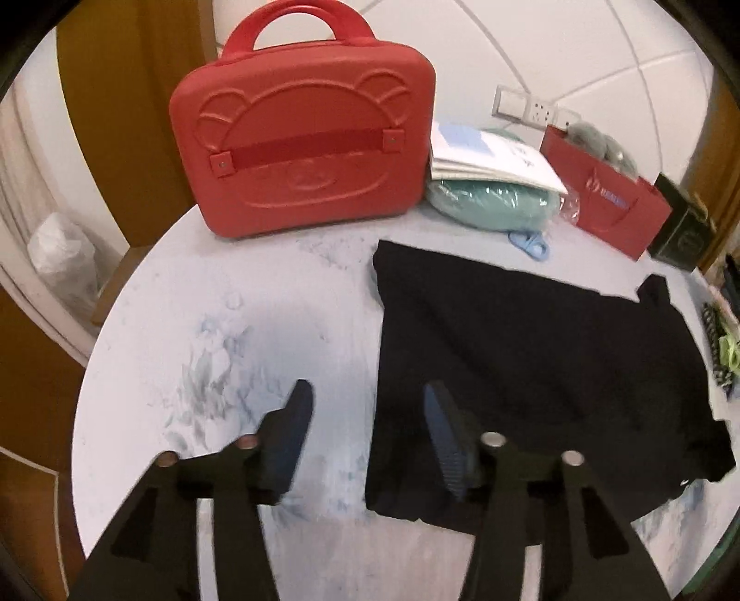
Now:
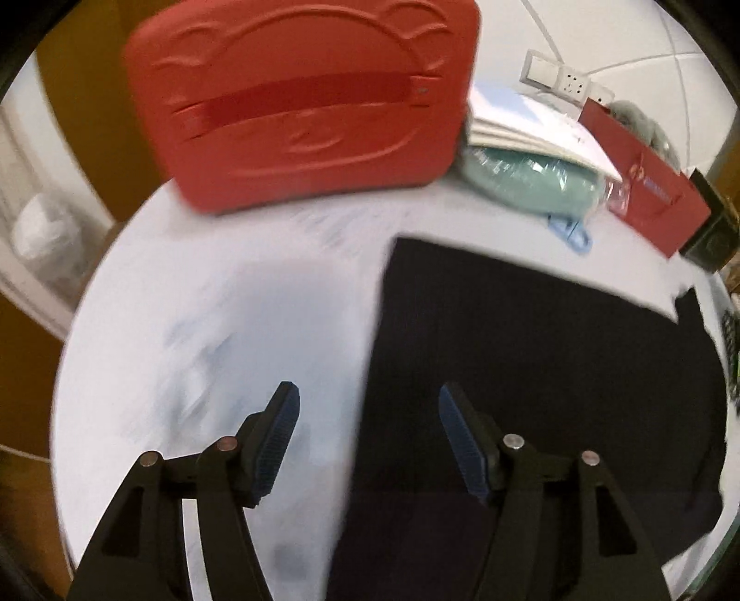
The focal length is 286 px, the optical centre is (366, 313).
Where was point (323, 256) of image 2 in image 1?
[321, 270]
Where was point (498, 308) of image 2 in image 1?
[456, 304]
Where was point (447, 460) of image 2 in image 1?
[415, 415]
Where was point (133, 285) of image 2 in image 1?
[165, 292]
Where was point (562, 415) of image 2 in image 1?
[515, 385]
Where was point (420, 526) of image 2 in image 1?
[394, 470]
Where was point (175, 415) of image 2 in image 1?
[202, 386]
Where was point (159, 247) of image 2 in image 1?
[188, 262]
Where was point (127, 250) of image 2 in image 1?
[158, 264]
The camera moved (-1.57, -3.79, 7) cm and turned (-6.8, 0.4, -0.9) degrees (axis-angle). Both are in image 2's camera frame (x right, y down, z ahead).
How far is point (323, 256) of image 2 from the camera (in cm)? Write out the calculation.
In image 1: (321, 270)
Lens distortion: small
With the camera's turn undone = (321, 270) rotated by (6.8, -0.4, 0.9) degrees = (319, 234)
Parallax in y = 234 − 256 = -22 px
Pixels from centre = 234 − 313 = -79 px
Depth = (focal length × move down − pixels from centre × move ahead) ÷ parallax = (286 × (-3.79) − (-79) × 7) ÷ (-22) = (-1083.94 − (-553)) ÷ (-22) = -530.94 ÷ (-22) = 24.1 cm
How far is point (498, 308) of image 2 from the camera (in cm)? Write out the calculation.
In image 1: (456, 304)
Lens distortion: too large to triangulate
Estimated depth ≈ 22.0 cm
